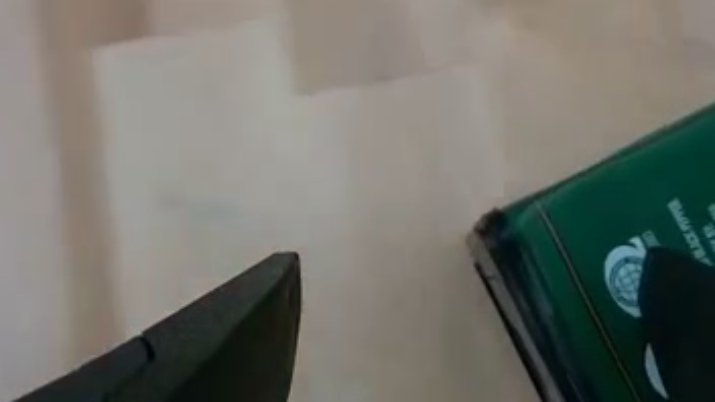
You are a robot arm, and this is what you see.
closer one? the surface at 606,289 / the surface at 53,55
That's the surface at 606,289.

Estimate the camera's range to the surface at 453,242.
Looks like 13.7 cm.

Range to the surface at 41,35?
About 15.0 cm.

